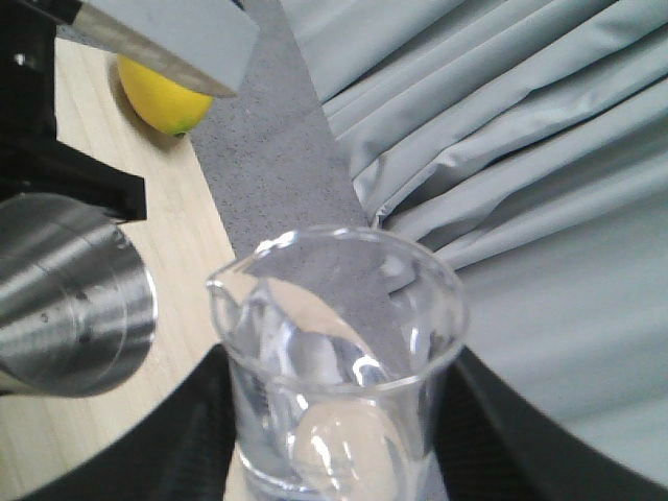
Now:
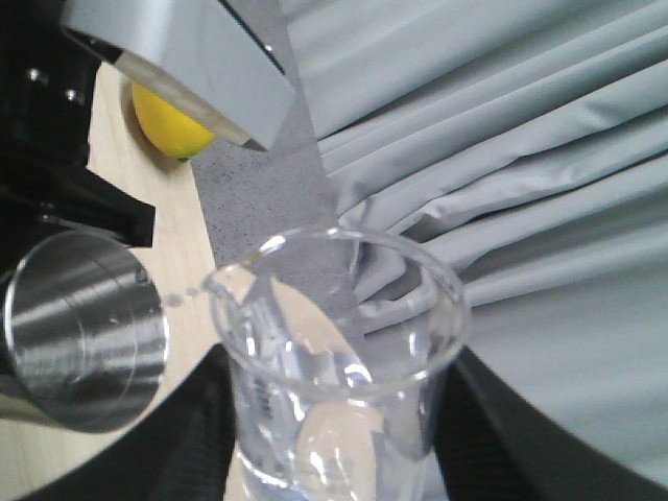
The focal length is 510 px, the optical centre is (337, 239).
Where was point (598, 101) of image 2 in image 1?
[609, 20]
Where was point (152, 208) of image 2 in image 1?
[141, 180]
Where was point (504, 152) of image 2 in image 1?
[515, 88]
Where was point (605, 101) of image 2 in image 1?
[617, 19]
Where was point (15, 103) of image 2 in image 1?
out of view
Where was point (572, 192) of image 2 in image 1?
[591, 120]
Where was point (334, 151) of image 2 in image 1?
[340, 112]
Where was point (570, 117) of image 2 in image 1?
[581, 40]
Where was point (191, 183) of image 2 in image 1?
[193, 159]
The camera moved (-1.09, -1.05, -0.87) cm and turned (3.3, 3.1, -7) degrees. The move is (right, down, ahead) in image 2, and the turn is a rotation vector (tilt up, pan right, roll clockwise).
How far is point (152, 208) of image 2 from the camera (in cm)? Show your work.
Match in image 1: (141, 180)
Lens distortion: small
Without the rotation = (141, 180) rotated by (-3.3, -3.1, 7) degrees = (117, 183)
Disparity in x = 117 - 152 = -35 px
Pixels from centre = 117 - 337 = -220 px
Depth = (focal length * move right - pixels from centre * move ahead) / disparity = (510 * (-1.09) - (-220) * (-0.87)) / (-35) = (-555.9 - 191.4) / (-35) = -747.3 / (-35) = 21.4 cm
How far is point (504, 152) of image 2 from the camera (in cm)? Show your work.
Match in image 1: (515, 88)
Lens distortion: small
Without the rotation = (515, 88) rotated by (-3.3, -3.1, 7) degrees = (497, 142)
Disparity in y = 142 - 152 = -10 px
Pixels from centre = 142 - 239 = -97 px
Depth = (focal length * move down - pixels from centre * move ahead) / disparity = (510 * (-1.05) - (-97) * (-0.87)) / (-10) = (-535.5 - 84.39) / (-10) = -619.89 / (-10) = 62.0 cm
